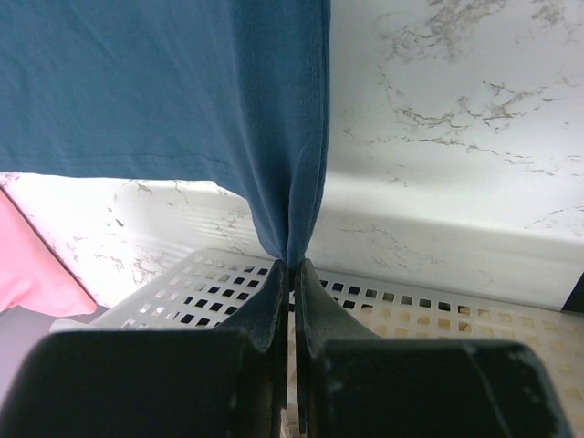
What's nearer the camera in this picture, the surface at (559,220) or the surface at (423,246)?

The surface at (559,220).

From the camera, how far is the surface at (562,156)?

Roughly 5.8 inches.

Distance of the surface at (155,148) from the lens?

Roughly 8.8 inches.

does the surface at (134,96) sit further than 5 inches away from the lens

Yep.

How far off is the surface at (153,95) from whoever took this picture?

Roughly 7.9 inches.

